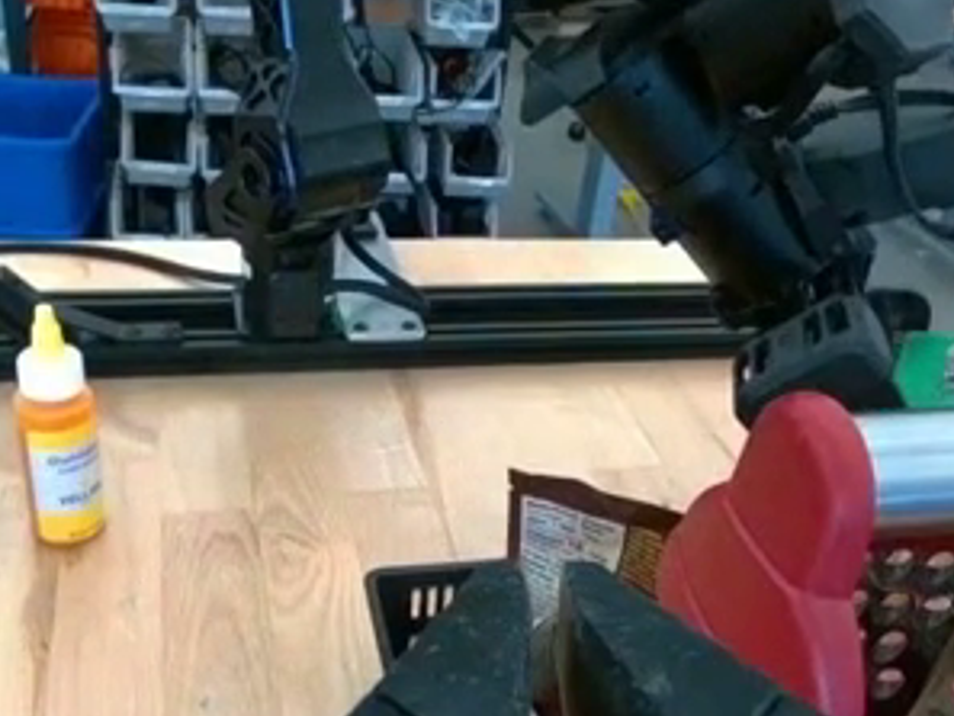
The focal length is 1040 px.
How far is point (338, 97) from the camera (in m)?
0.549
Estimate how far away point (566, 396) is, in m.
0.650
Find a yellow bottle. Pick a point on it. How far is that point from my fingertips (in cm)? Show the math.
Where the fingertips would meet: at (536, 605), depth ≈ 10.9 cm
Yellow bottle: at (56, 402), depth ≈ 45.0 cm
Forward = object depth − fingertip depth = 45.0 − 10.9 = 34.1 cm
Right of the fingertips ≈ -17.5 cm
Down from the fingertips ≈ -3.0 cm
Total distance = √(forward² + right² + down²) = √(34.1² + (-17.5)² + (-3.0)²) = 38.4 cm
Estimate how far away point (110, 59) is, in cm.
218.7
